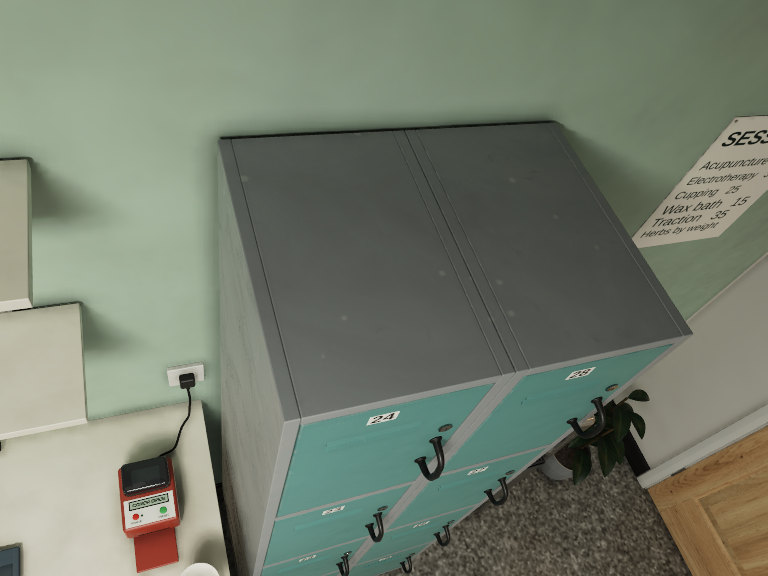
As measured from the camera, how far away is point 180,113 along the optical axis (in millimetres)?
839

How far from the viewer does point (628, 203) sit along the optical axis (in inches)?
56.61

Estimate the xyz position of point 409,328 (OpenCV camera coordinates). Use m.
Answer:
(0.033, 0.052, 0.765)

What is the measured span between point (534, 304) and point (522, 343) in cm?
7.1

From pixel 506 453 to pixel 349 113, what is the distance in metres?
0.688

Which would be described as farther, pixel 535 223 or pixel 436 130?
pixel 436 130

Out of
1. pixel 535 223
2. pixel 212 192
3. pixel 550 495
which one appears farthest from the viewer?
pixel 550 495

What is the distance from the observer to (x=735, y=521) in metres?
2.291

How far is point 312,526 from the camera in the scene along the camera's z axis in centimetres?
115.7

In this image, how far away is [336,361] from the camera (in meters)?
0.717

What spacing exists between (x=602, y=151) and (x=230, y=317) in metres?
0.808

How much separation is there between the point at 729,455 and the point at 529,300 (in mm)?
1914

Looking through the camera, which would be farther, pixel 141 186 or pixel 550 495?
pixel 550 495

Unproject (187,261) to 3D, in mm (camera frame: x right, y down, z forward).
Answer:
(-364, -49, 1112)

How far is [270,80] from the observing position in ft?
2.754

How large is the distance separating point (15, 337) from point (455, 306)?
77.4 centimetres

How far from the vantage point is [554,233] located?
92.1 centimetres

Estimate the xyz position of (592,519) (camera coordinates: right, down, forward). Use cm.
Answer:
(89.7, 99.6, 258.1)

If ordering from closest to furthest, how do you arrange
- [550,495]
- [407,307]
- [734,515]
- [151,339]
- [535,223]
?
1. [407,307]
2. [535,223]
3. [151,339]
4. [734,515]
5. [550,495]

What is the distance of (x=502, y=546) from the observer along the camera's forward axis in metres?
2.434

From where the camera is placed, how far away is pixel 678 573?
252.6cm

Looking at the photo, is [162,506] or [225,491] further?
[225,491]

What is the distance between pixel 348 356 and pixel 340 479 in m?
0.299
